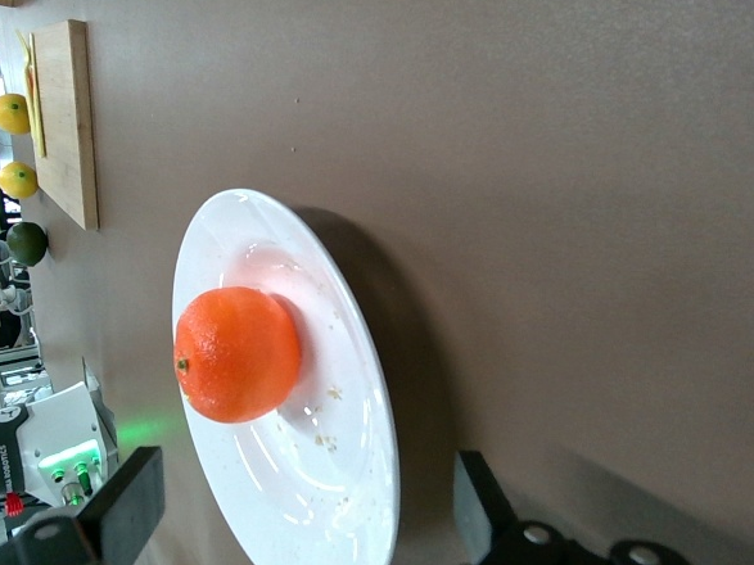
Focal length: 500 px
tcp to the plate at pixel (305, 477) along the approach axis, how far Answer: 11.5 cm
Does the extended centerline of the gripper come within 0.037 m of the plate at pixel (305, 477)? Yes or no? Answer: no
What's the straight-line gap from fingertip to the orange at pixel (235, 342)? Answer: 9.0 cm
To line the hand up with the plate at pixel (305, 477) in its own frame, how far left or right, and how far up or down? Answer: left 1.2 cm and down 6.7 cm
